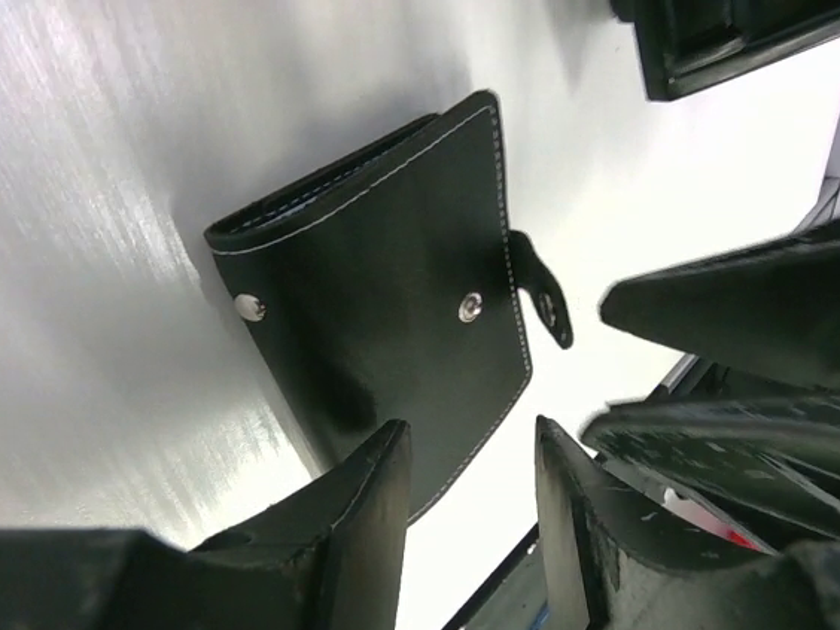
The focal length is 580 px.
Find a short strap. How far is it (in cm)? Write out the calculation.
Location: (547, 298)
Endpoints: (508, 239), (572, 339)
Span in the image = √((572 − 508)² + (339 − 239)²) = 119 px
True span ≈ 3.5 cm
Distance from the camera = focal length × true span / span in the image = 580 × 3.5 / 119 = 17.1 cm
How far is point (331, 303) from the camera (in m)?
0.128
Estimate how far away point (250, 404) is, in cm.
13.8
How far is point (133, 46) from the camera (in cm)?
9.6
